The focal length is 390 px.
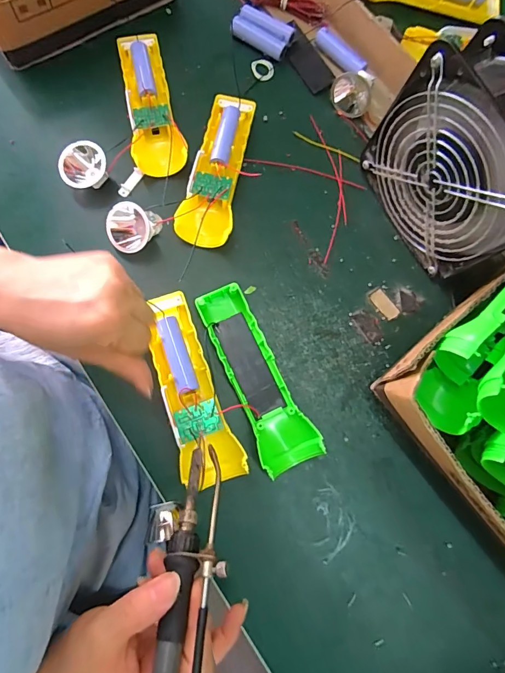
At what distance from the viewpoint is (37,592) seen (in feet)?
0.678

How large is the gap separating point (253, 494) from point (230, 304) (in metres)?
0.165

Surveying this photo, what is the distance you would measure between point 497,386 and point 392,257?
0.180 m

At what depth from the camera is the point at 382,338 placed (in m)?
0.370

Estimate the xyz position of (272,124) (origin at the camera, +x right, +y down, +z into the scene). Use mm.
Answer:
(22, -230, 403)

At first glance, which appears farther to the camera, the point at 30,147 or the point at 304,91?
the point at 304,91

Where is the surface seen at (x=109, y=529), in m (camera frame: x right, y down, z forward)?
(-0.124, 0.166, 0.344)

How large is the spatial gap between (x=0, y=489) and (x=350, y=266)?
324mm

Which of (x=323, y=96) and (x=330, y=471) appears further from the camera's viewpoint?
(x=323, y=96)

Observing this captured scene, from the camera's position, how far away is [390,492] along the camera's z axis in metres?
0.347

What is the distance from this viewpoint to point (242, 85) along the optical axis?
0.402 meters

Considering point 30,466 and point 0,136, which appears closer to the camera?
point 30,466

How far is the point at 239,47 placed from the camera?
40.5 centimetres

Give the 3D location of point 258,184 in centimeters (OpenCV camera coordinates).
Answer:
(0.6, -15.7, 38.8)

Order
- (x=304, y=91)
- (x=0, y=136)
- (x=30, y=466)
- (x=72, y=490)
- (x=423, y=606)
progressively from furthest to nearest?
1. (x=304, y=91)
2. (x=0, y=136)
3. (x=423, y=606)
4. (x=72, y=490)
5. (x=30, y=466)

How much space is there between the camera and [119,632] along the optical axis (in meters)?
0.220

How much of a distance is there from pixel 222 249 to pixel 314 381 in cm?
15.2

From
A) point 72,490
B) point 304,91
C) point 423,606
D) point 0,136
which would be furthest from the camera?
point 304,91

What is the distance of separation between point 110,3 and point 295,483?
19.75 inches

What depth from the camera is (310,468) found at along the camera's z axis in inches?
13.54

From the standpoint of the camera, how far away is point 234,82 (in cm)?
39.9

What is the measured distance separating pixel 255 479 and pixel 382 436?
0.388 ft

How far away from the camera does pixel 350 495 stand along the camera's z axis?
0.345 metres
